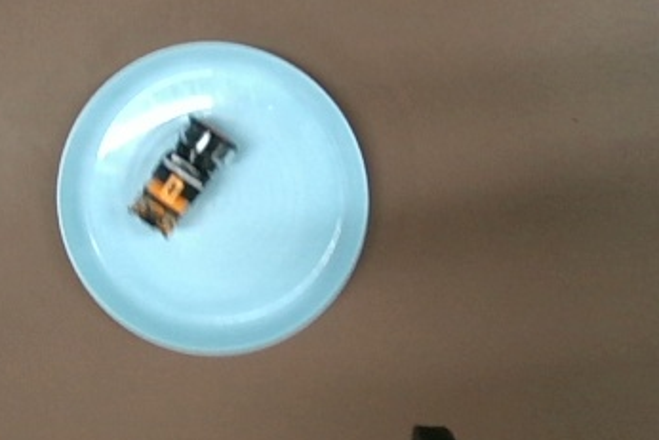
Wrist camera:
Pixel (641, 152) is 0 mm above the table.
